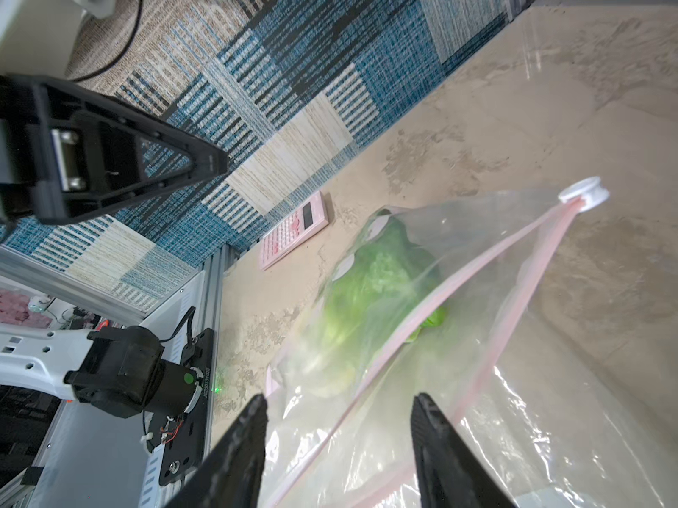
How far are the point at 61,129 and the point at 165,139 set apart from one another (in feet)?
0.145

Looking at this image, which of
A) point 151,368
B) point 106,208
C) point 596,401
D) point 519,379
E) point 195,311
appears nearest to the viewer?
point 106,208

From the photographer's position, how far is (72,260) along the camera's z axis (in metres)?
0.603

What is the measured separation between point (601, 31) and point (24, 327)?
0.751 meters

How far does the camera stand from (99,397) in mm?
329

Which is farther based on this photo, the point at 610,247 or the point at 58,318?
the point at 58,318

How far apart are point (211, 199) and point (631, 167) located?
2.072 ft

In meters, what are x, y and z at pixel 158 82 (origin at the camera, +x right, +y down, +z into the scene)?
(-0.294, -0.260, 0.463)

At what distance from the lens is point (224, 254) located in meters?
0.647

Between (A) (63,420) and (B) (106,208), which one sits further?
(A) (63,420)

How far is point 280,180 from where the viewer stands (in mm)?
612

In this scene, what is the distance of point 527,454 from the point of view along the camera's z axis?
19.1 cm

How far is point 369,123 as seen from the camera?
58.3 centimetres

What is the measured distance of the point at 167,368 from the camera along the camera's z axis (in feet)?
1.306

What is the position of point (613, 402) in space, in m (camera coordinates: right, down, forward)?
(0.174, 0.088, 0.180)

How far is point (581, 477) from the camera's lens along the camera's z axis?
0.565ft

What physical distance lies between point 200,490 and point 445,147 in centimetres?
42.6

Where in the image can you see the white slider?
(585,193)
